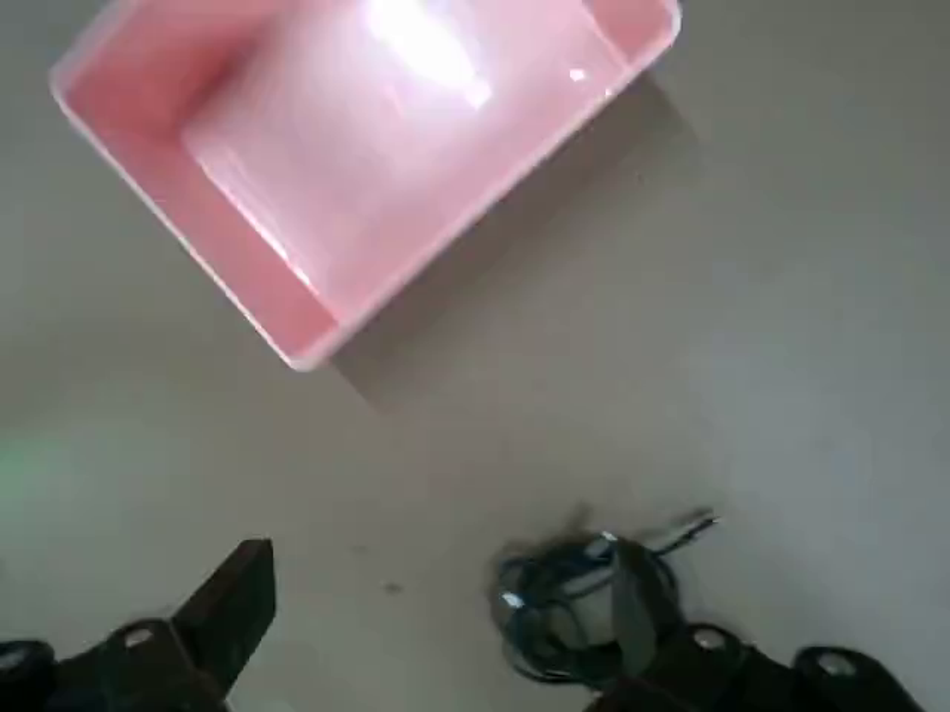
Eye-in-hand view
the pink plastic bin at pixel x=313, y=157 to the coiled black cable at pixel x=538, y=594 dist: 40.1 centimeters
